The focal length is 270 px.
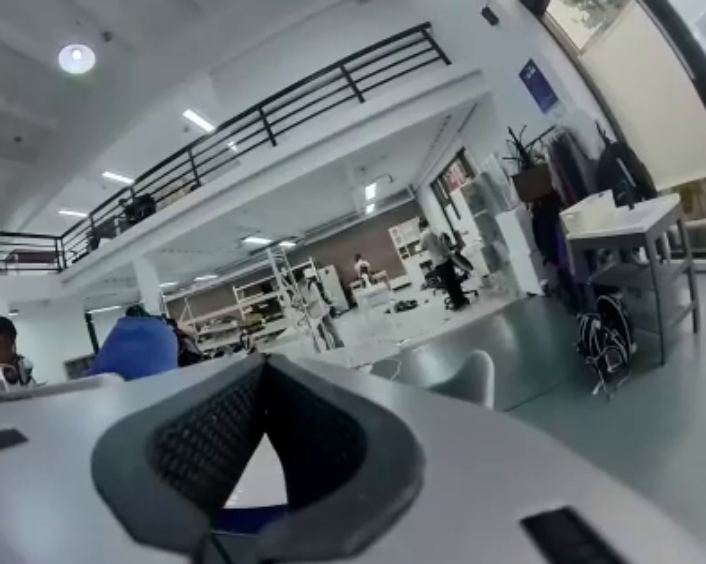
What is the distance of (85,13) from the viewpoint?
4.417 ft

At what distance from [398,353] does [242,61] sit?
192.08 inches

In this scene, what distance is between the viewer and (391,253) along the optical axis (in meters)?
6.867

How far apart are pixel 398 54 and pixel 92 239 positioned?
20.504 feet

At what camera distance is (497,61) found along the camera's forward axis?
7.588 ft

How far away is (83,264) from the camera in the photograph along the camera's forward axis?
10.822ft

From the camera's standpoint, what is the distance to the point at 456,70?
2.680 metres

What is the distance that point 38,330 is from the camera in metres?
3.313

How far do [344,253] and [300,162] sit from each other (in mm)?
3902

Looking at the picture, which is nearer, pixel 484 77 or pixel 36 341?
pixel 484 77

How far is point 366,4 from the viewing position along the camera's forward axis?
292.1 centimetres

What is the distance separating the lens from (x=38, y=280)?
9.788ft

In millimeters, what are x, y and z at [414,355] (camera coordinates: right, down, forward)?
(707, 829, 3191)

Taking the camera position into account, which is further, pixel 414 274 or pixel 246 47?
pixel 414 274

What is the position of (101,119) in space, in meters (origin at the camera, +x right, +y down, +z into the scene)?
(-4.503, -2.907, 2.933)

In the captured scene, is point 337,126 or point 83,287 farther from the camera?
point 83,287

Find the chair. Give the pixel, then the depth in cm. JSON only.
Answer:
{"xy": [457, 376], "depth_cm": 104.4}

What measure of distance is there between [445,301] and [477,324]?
5.908ft
